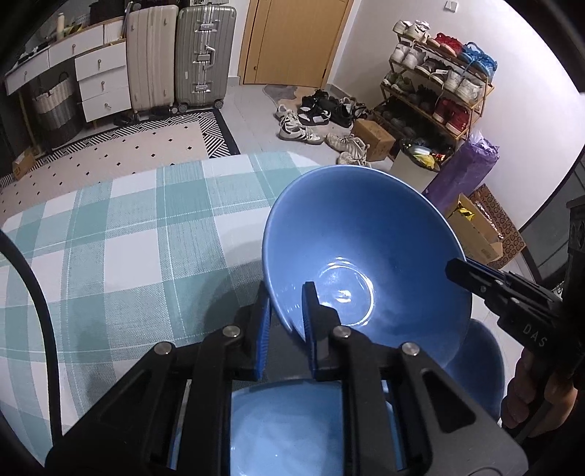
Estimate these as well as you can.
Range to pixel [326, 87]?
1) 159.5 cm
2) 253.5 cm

2

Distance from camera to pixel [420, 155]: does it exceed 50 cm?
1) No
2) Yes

2

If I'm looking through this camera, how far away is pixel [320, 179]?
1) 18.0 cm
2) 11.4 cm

1

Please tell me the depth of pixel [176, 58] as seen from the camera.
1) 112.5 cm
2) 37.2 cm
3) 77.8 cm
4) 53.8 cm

1

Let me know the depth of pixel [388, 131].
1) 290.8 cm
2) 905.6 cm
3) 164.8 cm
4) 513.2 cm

3

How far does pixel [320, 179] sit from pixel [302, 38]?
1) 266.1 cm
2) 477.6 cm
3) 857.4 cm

1

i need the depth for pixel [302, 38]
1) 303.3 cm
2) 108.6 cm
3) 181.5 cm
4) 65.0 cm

3

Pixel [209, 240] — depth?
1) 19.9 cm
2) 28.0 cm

2

